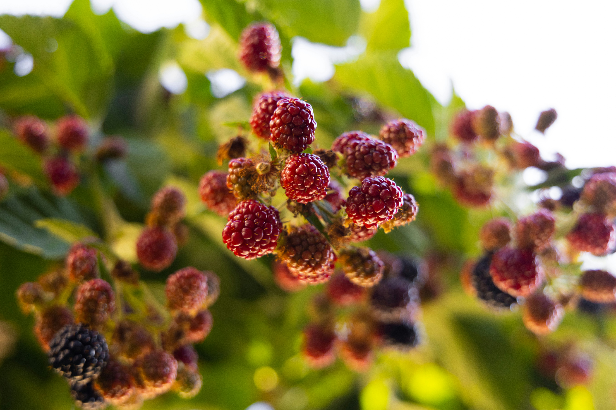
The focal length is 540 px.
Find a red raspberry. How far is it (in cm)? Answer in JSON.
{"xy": [252, 229], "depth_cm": 15.4}
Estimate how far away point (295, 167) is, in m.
0.148
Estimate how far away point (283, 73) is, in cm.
20.9
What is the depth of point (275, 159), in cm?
16.0
